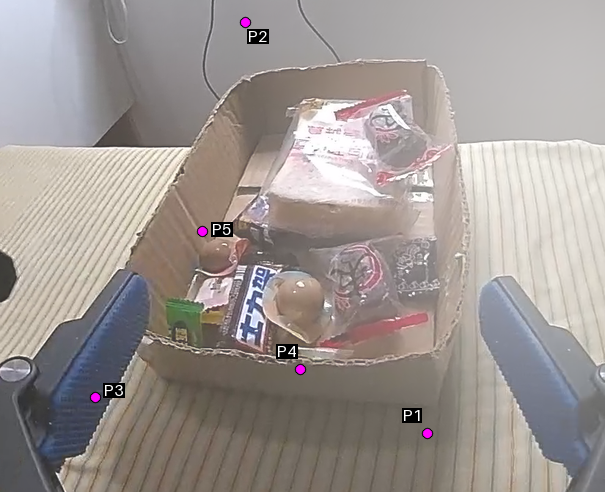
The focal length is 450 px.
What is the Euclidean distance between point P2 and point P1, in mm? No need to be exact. Approximately 610 mm
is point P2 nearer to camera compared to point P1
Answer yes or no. No
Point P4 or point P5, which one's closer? Point P4
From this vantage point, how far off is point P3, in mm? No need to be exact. Approximately 80 mm
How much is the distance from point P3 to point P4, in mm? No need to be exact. Approximately 112 mm
